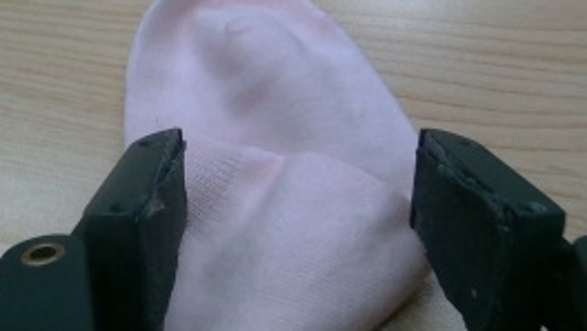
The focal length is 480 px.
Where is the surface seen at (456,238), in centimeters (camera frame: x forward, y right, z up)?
(8.1, 2.6, -1.2)

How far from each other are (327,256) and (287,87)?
4.2 cm

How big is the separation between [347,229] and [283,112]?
33 millimetres

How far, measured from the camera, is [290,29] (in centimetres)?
12.9

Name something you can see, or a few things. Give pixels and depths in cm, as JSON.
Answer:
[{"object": "pale pink cotton sock", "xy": [281, 163], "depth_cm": 10.6}]

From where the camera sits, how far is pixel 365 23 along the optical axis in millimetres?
145

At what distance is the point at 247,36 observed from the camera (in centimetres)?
12.0

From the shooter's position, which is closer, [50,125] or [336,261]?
[336,261]

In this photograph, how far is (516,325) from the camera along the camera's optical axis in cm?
7.3

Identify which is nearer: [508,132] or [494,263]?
[494,263]

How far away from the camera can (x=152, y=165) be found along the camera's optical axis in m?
0.081

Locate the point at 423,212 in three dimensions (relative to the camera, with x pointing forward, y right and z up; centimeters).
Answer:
(9.2, 2.4, -0.9)

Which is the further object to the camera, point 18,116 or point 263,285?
point 18,116

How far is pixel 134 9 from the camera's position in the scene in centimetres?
14.6

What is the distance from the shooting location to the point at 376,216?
0.095 metres

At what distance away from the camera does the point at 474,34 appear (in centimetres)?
14.4
